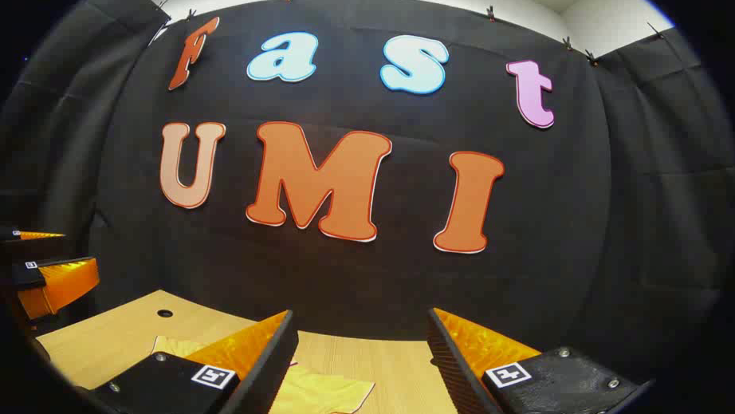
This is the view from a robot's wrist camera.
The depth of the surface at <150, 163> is 56.7 centimeters.
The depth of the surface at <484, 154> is 62.0 centimeters.
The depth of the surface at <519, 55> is 60.8 centimeters.
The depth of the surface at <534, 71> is 60.8 centimeters.
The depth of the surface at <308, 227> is 63.4 centimeters.
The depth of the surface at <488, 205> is 62.8 centimeters.
